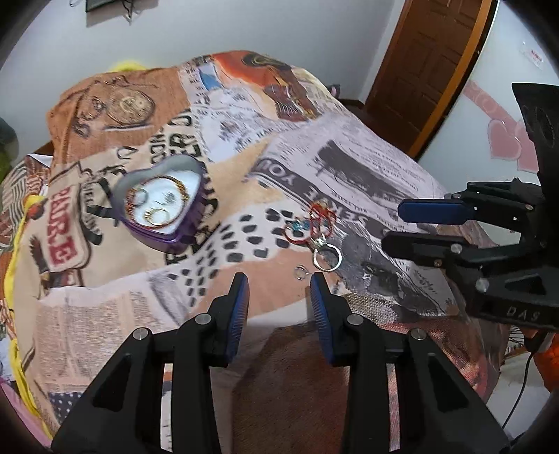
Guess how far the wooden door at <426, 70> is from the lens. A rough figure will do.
Looking through the camera, the wooden door at <426, 70> is about 1.09 m away.
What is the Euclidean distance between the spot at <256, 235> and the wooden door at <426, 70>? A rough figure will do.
Measured in 3D, the distance from the spot at <256, 235> to the wooden door at <426, 70> is 1.99 m.
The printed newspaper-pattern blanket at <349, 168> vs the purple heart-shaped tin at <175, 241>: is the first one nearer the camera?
no
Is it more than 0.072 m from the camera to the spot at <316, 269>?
yes
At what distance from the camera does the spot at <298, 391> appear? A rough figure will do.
The estimated depth of the spot at <298, 391> from the camera is 0.09 m.
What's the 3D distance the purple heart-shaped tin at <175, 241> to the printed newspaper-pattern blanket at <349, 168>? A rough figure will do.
The estimated distance from the printed newspaper-pattern blanket at <349, 168> to the purple heart-shaped tin at <175, 241> is 0.22 m.
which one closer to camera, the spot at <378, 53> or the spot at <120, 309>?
The spot at <378, 53> and the spot at <120, 309> differ in depth, and the closer of them is the spot at <120, 309>.
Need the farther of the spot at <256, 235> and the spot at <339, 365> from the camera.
Comparing the spot at <339, 365> and the spot at <256, 235>, the more distant object is the spot at <256, 235>.
